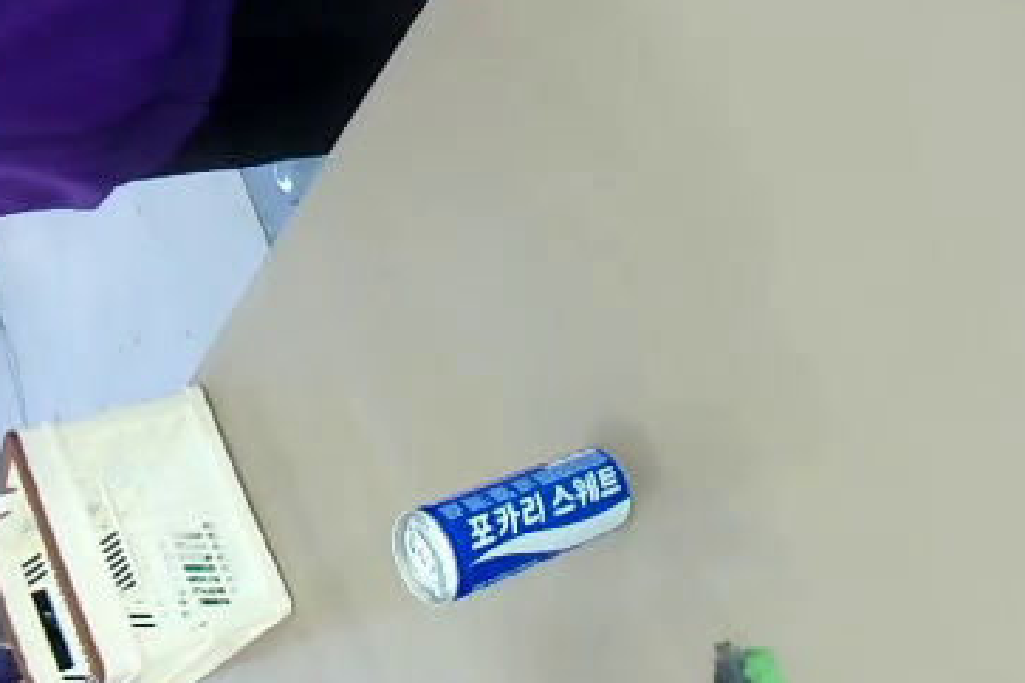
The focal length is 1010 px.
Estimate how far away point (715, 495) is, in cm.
53.2
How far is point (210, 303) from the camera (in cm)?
275.9
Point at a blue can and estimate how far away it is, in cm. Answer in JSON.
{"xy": [478, 537], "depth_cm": 50.8}
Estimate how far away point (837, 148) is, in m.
0.426
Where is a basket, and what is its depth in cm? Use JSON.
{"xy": [128, 565], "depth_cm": 89.3}
